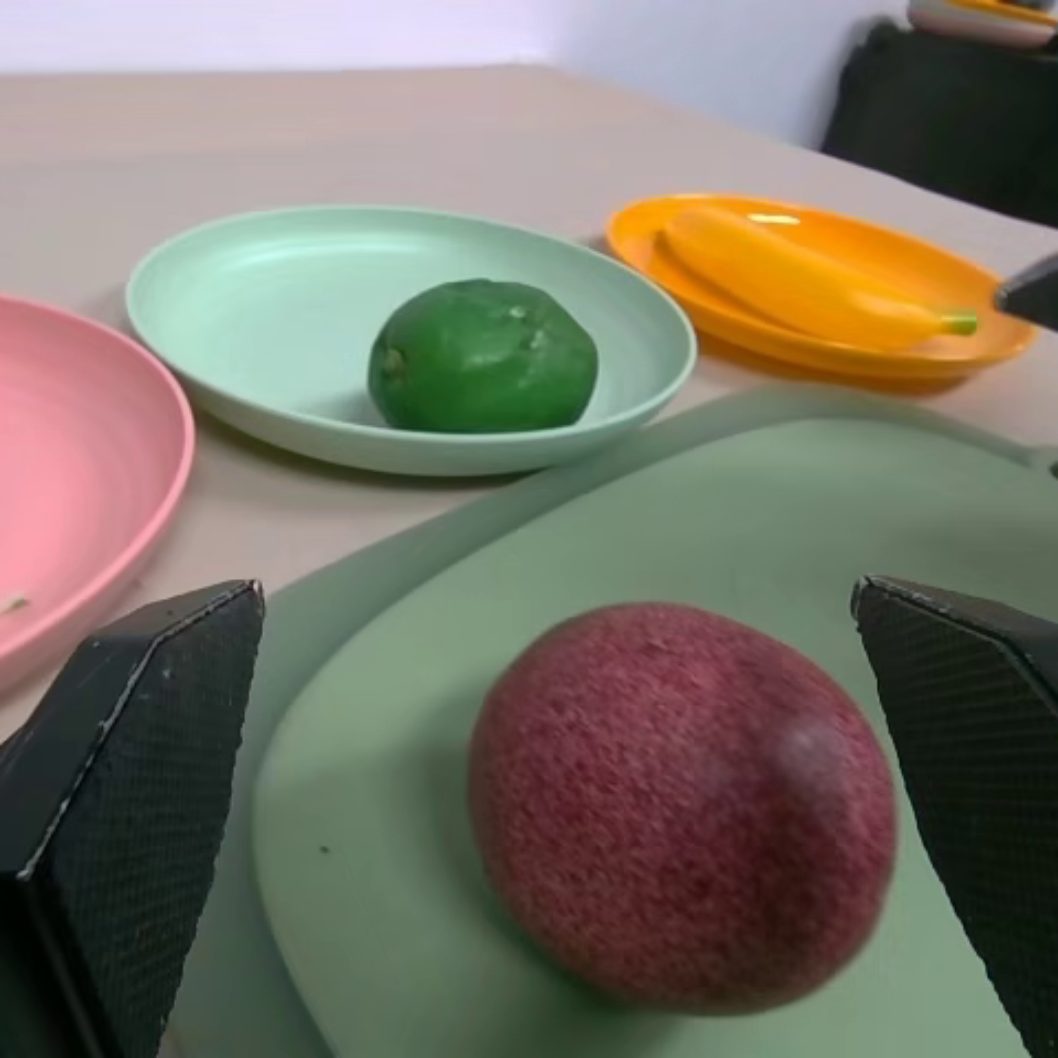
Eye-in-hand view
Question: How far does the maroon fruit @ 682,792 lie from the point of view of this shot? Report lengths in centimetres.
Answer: about 10.7 cm

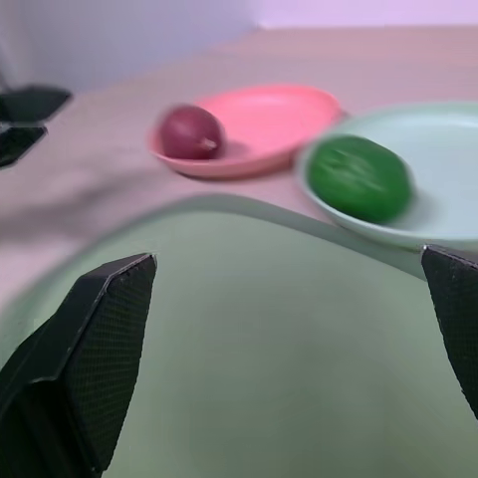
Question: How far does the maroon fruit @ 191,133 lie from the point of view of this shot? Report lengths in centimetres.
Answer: about 34.9 cm

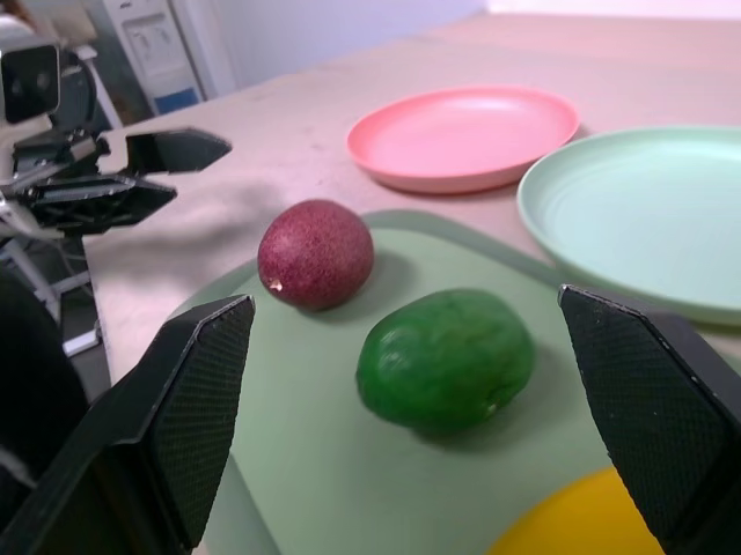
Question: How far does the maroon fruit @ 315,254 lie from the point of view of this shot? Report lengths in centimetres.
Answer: about 23.0 cm

